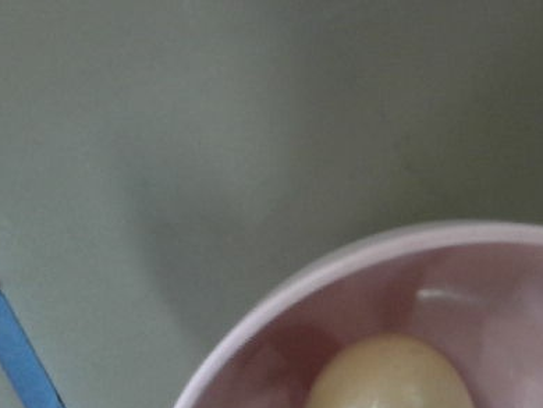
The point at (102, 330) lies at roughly 17.8 centimetres from the camera.
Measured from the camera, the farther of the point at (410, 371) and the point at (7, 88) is the point at (7, 88).
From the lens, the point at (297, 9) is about 15.8 centimetres away.
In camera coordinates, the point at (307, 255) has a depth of 17.0 centimetres.
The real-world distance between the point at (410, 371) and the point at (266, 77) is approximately 7.9 centimetres.
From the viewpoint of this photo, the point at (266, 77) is 16.1 centimetres away.
